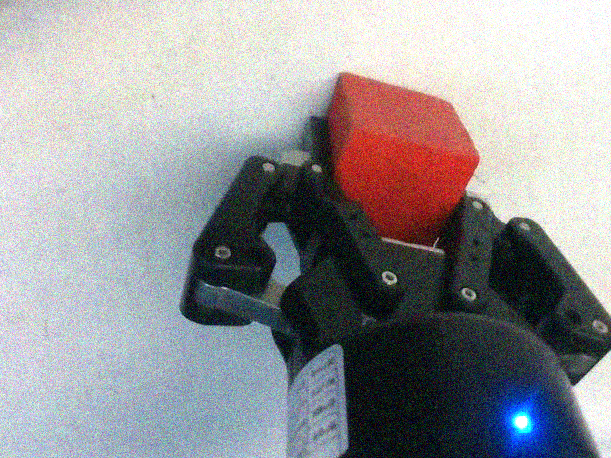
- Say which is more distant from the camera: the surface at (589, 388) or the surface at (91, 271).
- The surface at (589, 388).
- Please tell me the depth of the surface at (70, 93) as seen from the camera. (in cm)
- Around 22.6cm.
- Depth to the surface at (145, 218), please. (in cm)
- Around 26.8cm.
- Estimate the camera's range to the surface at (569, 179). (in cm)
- Around 29.0cm.
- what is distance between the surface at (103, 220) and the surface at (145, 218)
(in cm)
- Around 1.9cm.
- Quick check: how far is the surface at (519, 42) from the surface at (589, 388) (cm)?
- Around 27.6cm.
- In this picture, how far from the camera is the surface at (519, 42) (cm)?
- Around 24.0cm.
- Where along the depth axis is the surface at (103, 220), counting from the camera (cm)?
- Around 26.6cm.
